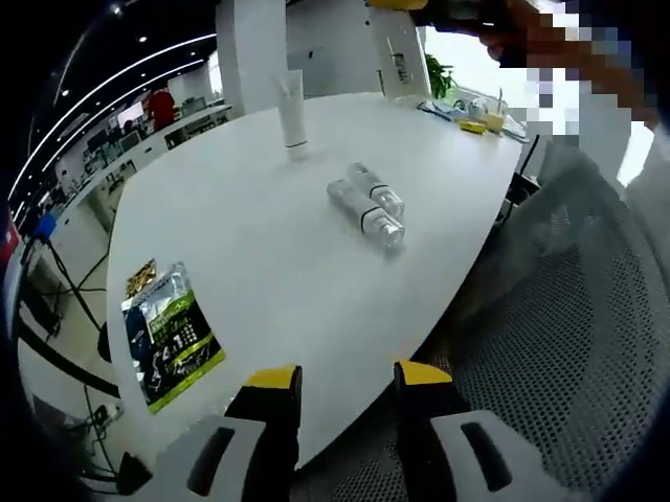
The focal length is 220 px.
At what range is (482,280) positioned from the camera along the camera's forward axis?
0.707 ft

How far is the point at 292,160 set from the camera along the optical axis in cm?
39.9

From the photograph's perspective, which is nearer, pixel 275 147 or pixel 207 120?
pixel 275 147

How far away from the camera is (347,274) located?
8.54 inches

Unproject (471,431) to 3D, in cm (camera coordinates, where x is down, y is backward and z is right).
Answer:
(5.3, -4.7, 4.0)

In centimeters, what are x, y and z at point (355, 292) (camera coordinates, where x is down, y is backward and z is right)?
(2.5, -20.4, 0.9)

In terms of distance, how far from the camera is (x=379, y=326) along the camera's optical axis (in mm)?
182

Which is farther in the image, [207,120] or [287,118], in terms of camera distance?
[207,120]

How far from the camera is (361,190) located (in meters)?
0.282

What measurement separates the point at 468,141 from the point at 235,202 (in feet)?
2.168

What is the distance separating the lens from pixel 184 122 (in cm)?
153.2

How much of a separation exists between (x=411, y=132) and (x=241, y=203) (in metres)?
0.509

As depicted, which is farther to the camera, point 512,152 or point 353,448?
point 512,152

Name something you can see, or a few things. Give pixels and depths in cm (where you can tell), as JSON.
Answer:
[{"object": "white tube", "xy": [290, 110], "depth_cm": 31.4}, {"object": "white table", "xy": [261, 260], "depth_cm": 23.1}, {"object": "grey mesh chair", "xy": [555, 345]}]

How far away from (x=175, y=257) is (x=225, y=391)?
0.201 m

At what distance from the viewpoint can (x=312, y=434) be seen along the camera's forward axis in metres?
0.125

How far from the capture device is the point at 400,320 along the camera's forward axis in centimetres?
18.4

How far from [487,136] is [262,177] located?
83.0 centimetres
